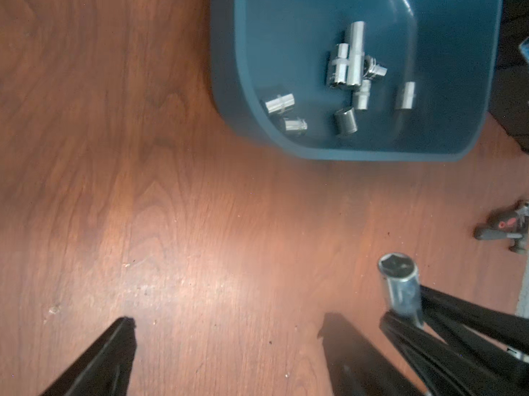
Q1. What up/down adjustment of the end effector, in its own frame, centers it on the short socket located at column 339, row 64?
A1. You'd move 79 mm up.

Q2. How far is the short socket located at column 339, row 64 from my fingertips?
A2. 201 mm from the fingertips.

